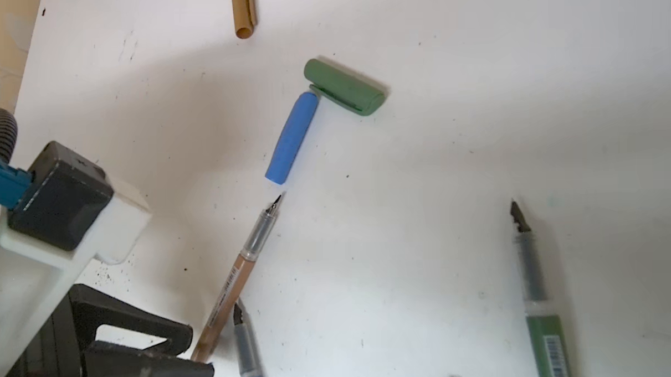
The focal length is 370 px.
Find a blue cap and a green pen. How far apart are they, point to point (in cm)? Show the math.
Blue cap: pixel (290, 140), depth: about 23.8 cm
Green pen: pixel (548, 330), depth: about 14.5 cm
Gap in the image plane: about 13.1 cm
Depth gap = 23.8 - 14.5 = 9.3 cm
Straight-line distance = sqrt(gap in the image plane^2 + depth gap^2) = sqrt(13.1^2 + 9.3^2) = 16.1 cm
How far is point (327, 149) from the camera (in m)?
0.231
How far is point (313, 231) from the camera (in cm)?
22.7
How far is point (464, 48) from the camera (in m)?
0.195
